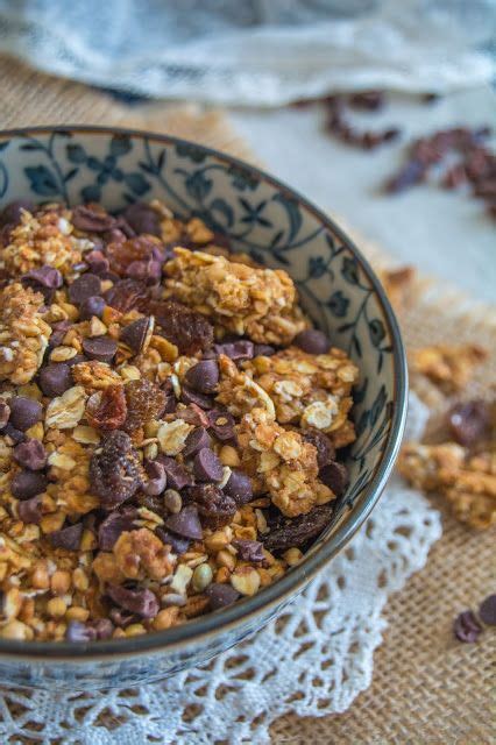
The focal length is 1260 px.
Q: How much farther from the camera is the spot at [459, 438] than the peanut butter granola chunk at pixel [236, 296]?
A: 58 millimetres
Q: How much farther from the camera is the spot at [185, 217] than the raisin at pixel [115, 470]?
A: 77 millimetres
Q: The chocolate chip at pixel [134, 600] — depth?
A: 271 millimetres
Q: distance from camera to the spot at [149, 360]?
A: 305 millimetres
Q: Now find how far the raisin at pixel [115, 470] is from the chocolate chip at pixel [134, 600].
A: 28 millimetres
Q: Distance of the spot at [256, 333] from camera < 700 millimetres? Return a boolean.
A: True
